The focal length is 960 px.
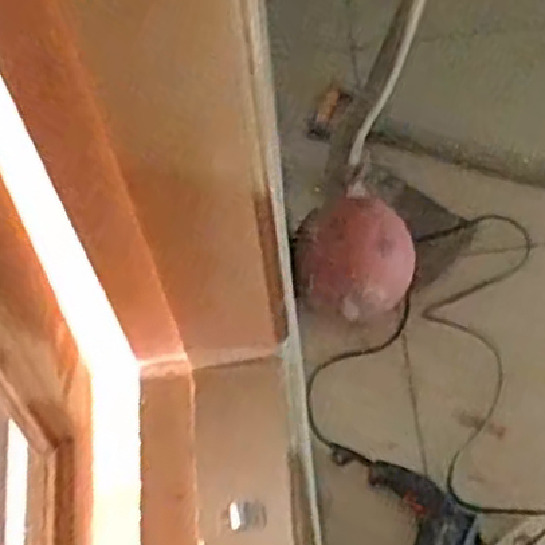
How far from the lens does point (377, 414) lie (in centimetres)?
157.7

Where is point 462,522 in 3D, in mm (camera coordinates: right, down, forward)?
(275, 362, 1379)

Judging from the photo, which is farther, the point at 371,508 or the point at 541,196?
the point at 541,196

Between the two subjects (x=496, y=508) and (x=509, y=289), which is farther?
(x=509, y=289)

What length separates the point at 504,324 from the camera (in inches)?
60.82

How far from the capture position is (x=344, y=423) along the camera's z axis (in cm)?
158.0

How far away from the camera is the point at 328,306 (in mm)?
1546

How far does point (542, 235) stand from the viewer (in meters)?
1.628

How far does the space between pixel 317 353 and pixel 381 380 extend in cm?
11.5

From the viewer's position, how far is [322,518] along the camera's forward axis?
137.5 cm

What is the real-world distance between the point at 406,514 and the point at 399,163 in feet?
2.007

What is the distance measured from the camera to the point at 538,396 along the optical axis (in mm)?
1481

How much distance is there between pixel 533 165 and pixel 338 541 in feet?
2.518

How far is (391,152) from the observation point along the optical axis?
5.486 feet

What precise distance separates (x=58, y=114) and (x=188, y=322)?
0.205 metres

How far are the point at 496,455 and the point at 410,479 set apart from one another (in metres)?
0.140

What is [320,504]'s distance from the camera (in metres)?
1.382

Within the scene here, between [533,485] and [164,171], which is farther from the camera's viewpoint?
[533,485]

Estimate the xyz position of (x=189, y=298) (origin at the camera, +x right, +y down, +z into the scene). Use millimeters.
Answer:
(-49, 16, 591)

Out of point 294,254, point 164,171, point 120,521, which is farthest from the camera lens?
point 294,254

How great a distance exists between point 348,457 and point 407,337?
0.232 m

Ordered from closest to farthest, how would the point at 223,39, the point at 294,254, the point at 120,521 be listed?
the point at 223,39
the point at 120,521
the point at 294,254

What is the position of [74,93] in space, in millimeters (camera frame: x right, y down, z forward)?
(-84, -77, 418)
